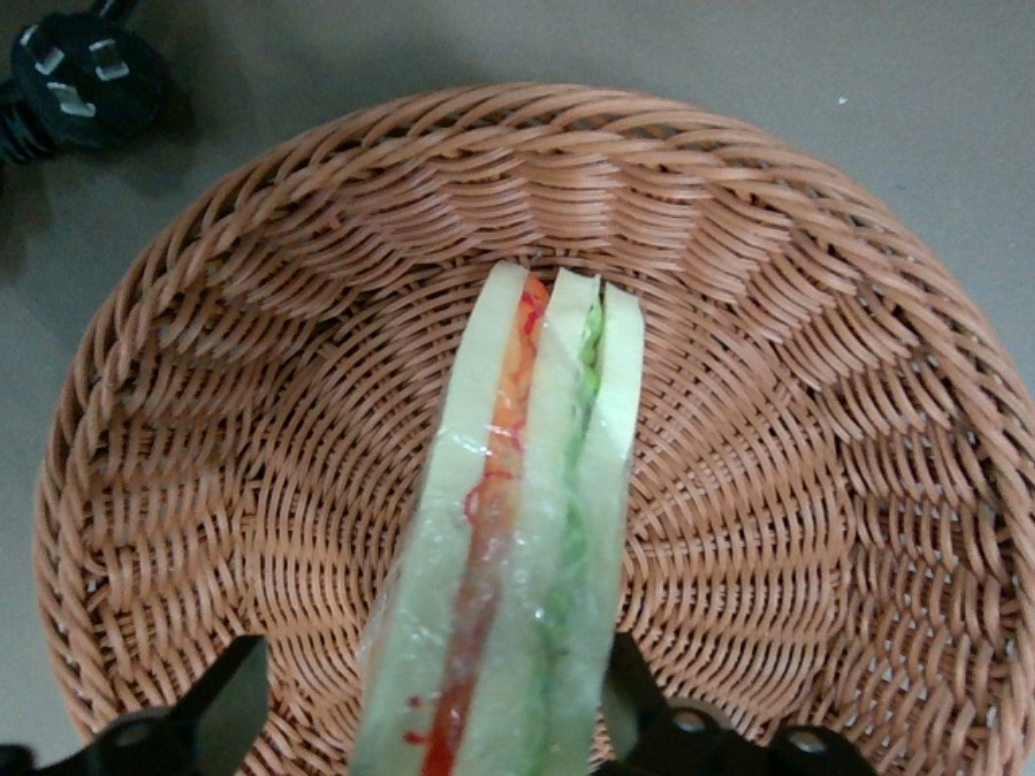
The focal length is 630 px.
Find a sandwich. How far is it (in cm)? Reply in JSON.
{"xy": [534, 535], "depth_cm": 14.0}
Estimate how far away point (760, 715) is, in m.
0.222
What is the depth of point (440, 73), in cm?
20.1
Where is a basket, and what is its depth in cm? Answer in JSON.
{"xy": [809, 406], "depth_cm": 20.1}
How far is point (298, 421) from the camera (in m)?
0.213
